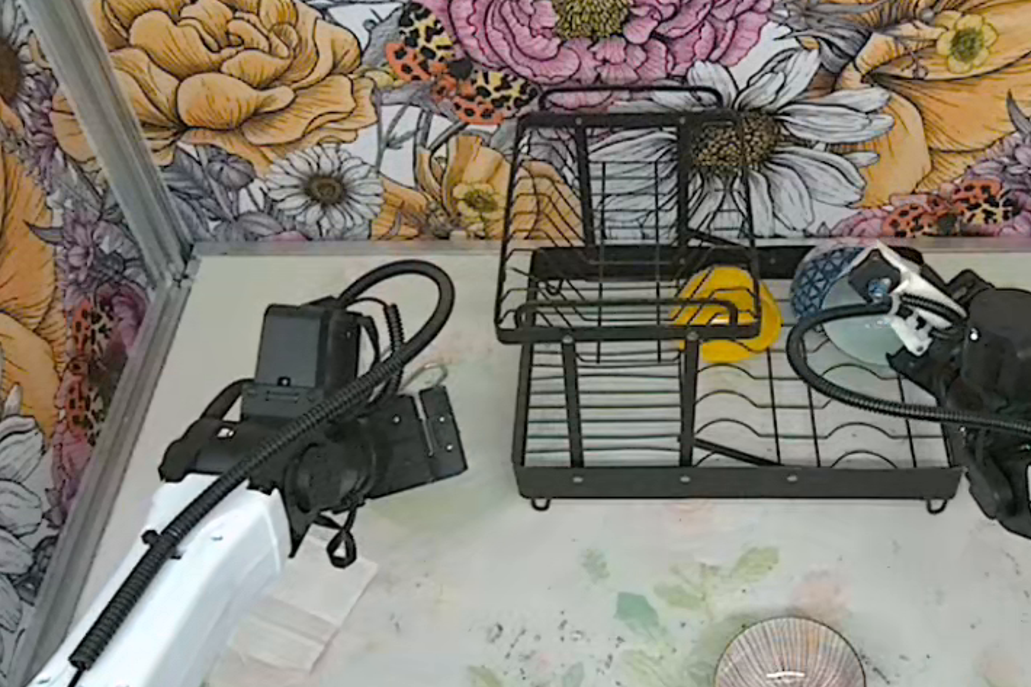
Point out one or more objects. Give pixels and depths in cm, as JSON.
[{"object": "yellow bowl", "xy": [728, 301], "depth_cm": 82.4}]
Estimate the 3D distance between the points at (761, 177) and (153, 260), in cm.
69.2
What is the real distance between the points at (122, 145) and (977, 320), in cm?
87.7
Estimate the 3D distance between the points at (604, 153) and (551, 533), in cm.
41.7
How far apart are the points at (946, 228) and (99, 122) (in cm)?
91.7
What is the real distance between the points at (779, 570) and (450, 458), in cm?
34.2
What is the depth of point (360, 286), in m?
0.764
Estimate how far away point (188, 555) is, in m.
0.530
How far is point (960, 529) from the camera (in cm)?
101.7
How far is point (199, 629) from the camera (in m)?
0.517
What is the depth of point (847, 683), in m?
0.851
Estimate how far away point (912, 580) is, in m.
0.982
